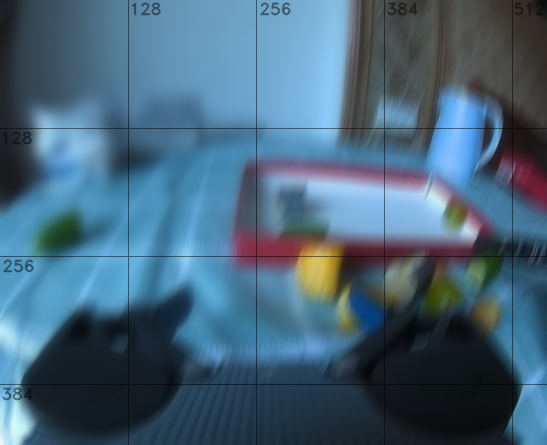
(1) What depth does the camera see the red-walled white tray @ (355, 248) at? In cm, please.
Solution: 20.4 cm.
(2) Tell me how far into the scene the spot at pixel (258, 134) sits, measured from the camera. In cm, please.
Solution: 63.7 cm.
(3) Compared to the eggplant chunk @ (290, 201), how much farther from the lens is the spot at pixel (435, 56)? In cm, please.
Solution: 35.5 cm.
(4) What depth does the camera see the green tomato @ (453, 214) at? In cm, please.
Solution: 28.4 cm.
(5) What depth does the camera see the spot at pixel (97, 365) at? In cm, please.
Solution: 5.0 cm.
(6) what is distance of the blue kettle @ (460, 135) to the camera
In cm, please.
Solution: 48.8 cm.
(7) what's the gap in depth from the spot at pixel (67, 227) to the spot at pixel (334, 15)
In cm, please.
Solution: 37.1 cm.
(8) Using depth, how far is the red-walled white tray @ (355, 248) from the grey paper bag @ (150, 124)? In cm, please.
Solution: 46.6 cm.
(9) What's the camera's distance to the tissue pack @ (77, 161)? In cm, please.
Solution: 32.2 cm.
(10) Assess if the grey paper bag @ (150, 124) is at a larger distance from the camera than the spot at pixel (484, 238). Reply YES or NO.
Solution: YES.
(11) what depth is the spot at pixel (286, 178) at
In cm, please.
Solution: 36.4 cm.
